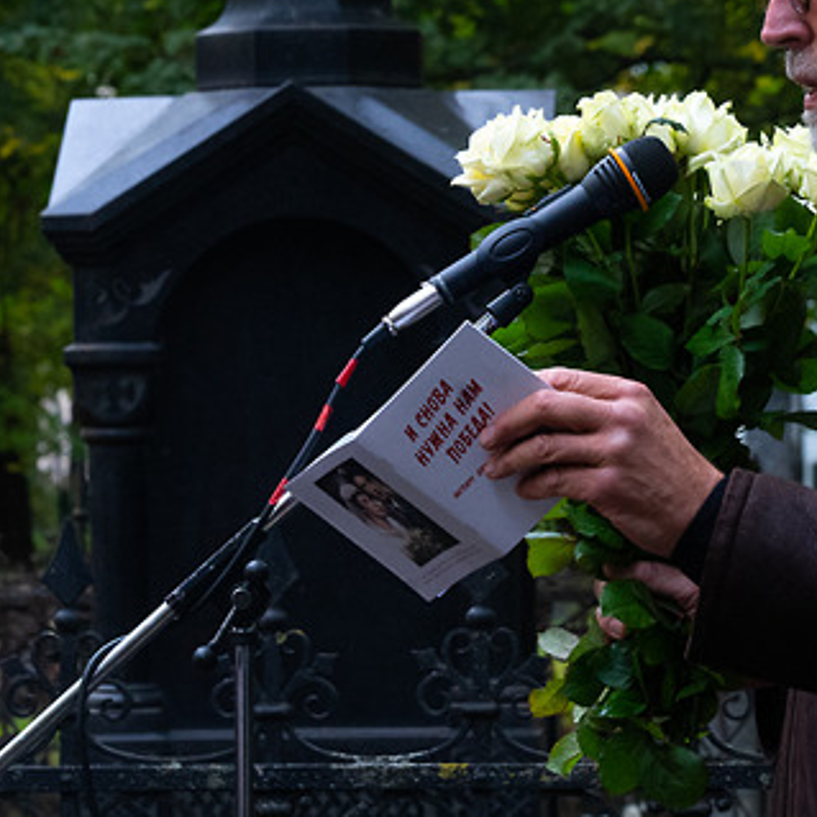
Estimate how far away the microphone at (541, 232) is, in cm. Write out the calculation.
Opposite edges: (391, 334), (670, 149)
Real size across the line of sight ≈ 41.0 cm
Apparent size = sqrt((670 - 391)^2 + (334 - 149)^2) = 335 px
Focal length ≈ 2390 px
Depth = focal length * real size / apparent size = 2390 * 41.0 / 335 = 292.5 cm
